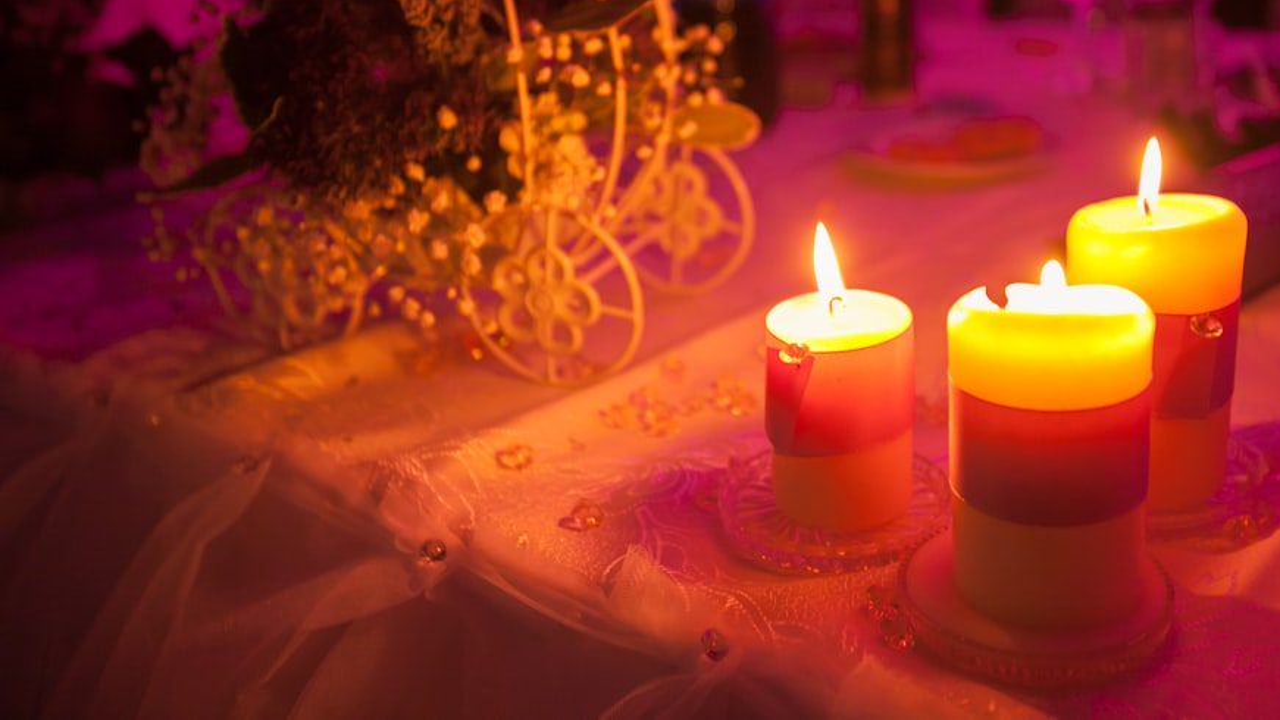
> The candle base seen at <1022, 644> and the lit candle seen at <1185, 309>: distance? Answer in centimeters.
15.2 centimeters
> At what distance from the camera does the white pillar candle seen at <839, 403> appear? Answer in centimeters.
64.3 centimeters
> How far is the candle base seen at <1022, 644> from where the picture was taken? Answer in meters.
0.576 meters
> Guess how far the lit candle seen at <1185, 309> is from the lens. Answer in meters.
0.641 meters
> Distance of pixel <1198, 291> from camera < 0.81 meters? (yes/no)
Yes
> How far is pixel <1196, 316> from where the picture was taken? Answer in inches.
25.2 inches
